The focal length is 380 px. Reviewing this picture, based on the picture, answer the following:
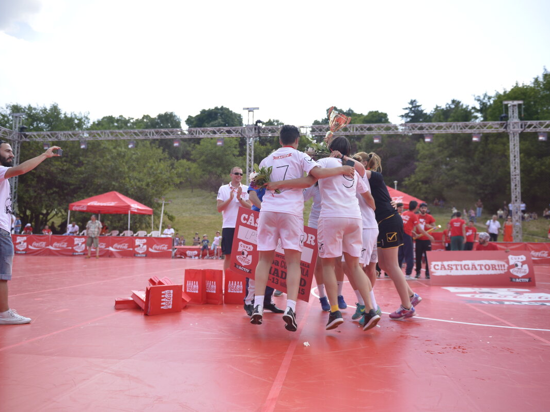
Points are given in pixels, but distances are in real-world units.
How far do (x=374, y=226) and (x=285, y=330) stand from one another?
1.60m

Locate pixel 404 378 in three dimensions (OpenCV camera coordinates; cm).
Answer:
(91, 121, 266)

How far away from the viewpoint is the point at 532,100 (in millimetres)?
41780

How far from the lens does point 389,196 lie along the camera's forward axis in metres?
4.94

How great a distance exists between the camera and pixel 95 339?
360 cm

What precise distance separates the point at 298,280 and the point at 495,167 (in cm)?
4580

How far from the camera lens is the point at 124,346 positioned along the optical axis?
11.0ft

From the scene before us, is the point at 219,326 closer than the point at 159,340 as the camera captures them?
No

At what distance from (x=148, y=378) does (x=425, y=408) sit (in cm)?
177

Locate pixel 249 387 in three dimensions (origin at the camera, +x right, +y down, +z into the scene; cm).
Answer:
(-17, 117, 247)

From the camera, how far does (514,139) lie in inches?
802

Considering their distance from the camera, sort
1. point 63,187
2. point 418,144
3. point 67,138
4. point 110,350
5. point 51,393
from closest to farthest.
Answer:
point 51,393 → point 110,350 → point 67,138 → point 63,187 → point 418,144

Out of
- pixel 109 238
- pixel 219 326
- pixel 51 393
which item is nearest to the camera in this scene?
pixel 51 393

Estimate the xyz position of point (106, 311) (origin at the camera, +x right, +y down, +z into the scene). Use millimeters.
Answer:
(-2176, 1359, 4966)

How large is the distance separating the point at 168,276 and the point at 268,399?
7.86m

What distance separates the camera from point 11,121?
1278 inches

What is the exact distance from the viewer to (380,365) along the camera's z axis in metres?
2.95

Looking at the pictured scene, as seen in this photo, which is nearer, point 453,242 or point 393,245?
point 393,245

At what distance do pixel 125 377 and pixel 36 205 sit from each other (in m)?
32.0

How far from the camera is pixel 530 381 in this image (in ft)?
8.57

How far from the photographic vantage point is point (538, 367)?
2.90 m

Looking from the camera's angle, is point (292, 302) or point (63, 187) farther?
point (63, 187)

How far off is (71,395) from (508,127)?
76.7 ft
